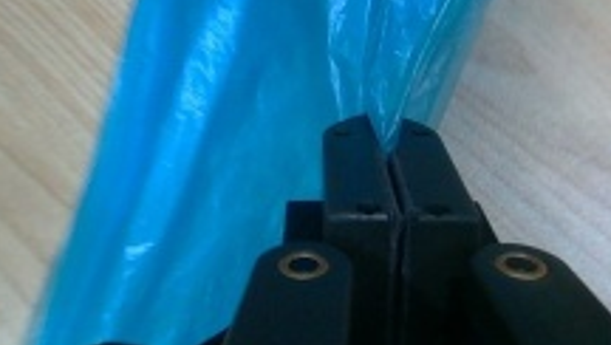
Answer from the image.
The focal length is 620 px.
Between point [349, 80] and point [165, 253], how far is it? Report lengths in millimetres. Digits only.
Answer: 52
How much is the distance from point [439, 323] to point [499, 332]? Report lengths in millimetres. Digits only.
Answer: 17
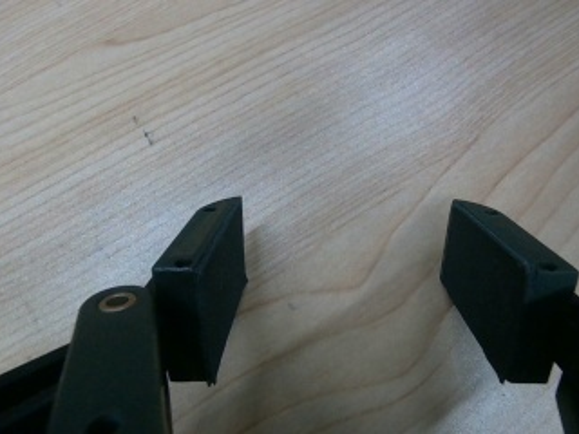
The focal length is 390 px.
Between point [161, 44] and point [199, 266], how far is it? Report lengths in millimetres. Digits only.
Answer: 95
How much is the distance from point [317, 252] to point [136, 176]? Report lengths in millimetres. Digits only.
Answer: 58
